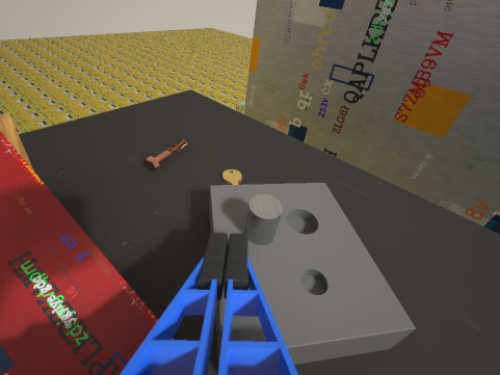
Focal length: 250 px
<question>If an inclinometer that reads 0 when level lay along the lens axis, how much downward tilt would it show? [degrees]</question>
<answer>41°</answer>
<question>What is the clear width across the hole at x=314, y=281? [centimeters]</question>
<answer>1.5 cm</answer>
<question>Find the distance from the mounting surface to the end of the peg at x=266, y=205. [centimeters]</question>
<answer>2.4 cm</answer>
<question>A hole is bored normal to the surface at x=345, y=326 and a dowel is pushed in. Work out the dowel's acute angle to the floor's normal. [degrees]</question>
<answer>0°</answer>
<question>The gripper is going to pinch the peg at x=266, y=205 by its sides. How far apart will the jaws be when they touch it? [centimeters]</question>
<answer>2.0 cm</answer>
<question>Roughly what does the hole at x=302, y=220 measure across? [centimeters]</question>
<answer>2.2 cm</answer>
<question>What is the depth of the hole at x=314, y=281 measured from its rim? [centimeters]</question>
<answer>0.7 cm</answer>
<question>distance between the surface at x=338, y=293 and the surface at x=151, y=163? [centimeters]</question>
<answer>18.6 cm</answer>
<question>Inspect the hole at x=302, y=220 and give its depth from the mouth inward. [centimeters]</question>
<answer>0.9 cm</answer>
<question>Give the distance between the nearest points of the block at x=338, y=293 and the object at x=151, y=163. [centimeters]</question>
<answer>7.1 cm</answer>
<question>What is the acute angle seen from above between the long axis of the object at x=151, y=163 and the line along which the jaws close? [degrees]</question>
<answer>62°</answer>
